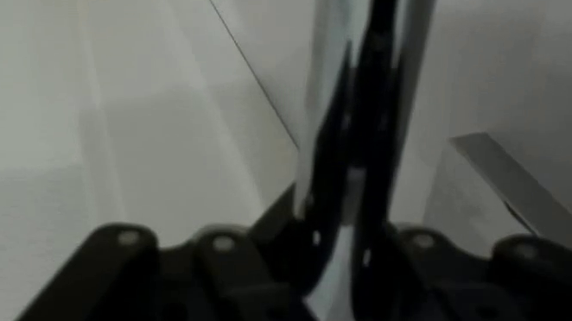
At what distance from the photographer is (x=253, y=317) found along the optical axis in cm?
9.8

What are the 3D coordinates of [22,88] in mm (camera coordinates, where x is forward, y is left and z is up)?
(586, 256, 70)

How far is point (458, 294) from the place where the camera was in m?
0.11

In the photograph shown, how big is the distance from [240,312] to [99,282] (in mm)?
26

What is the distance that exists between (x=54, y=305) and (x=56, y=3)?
719 millimetres

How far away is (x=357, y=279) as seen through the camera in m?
0.14

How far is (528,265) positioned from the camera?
0.407 ft

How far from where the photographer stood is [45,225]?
1.468 feet

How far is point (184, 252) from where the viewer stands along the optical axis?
12.0 cm

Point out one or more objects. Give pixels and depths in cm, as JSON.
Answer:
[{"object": "silver lever handle", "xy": [377, 32], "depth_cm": 10.5}]

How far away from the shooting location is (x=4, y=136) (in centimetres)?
52.3

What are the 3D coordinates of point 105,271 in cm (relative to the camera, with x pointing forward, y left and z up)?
(11.1, 3.2, -2.0)

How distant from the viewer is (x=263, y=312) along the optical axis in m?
0.10
